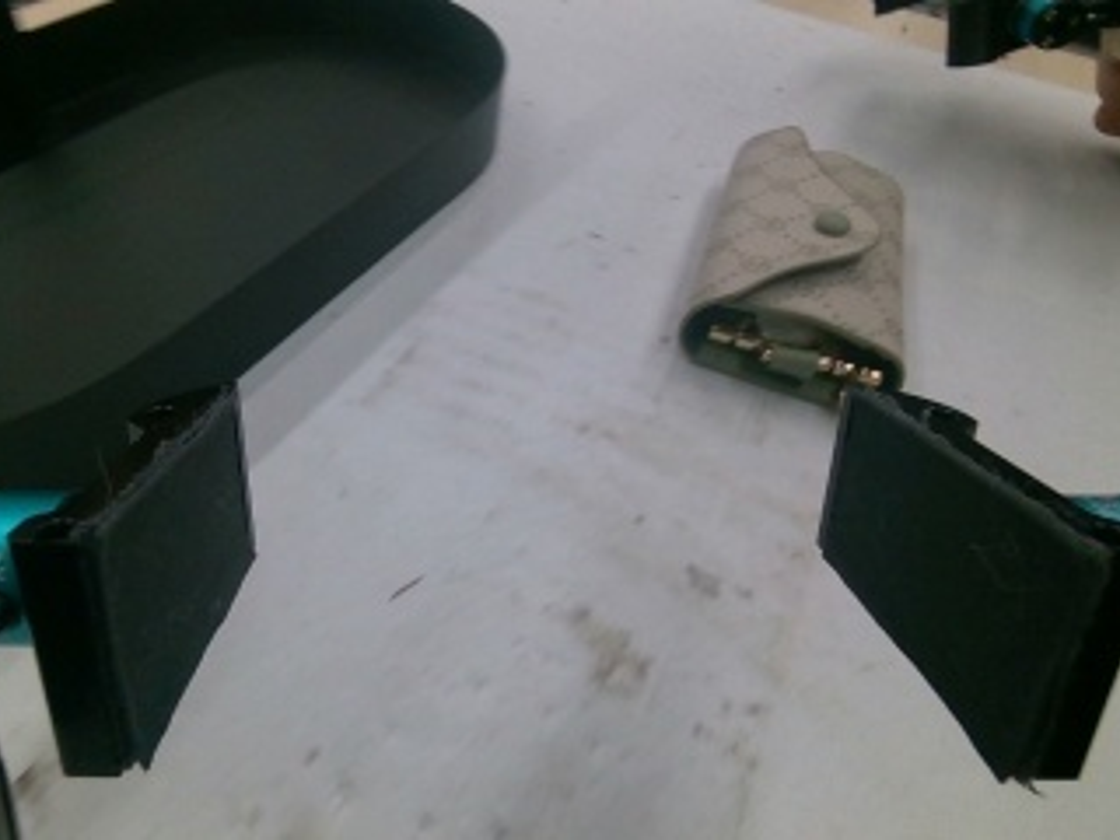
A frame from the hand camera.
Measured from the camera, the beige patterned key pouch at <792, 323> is 213 millimeters away.
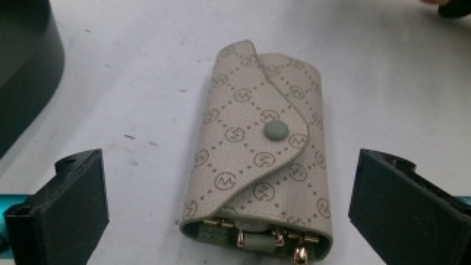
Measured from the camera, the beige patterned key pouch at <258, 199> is 123 millimeters away.
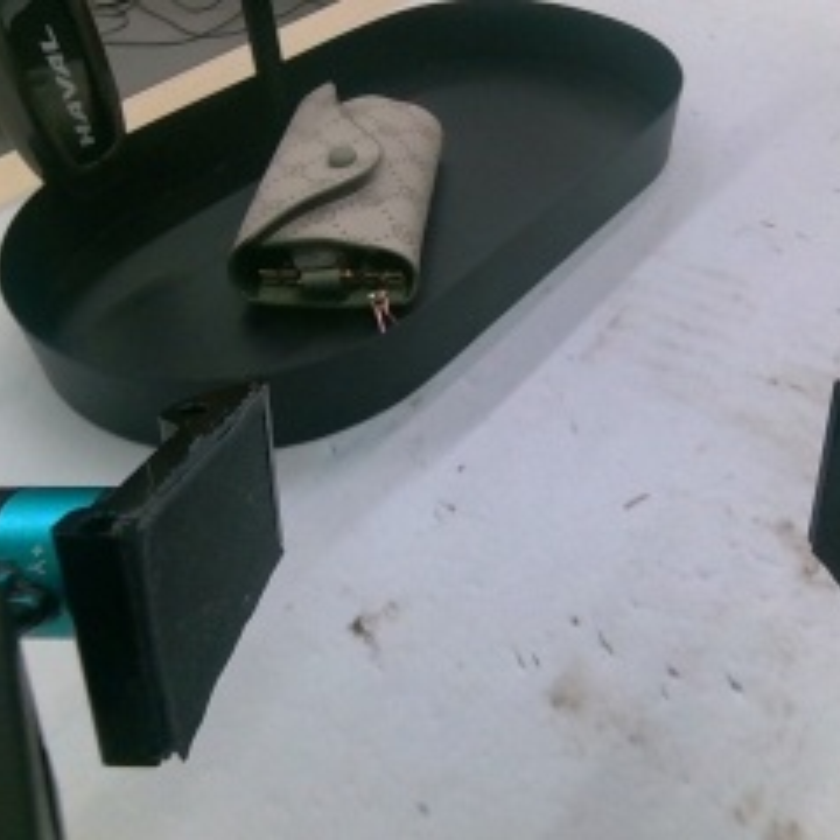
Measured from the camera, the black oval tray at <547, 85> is 375 millimeters away.
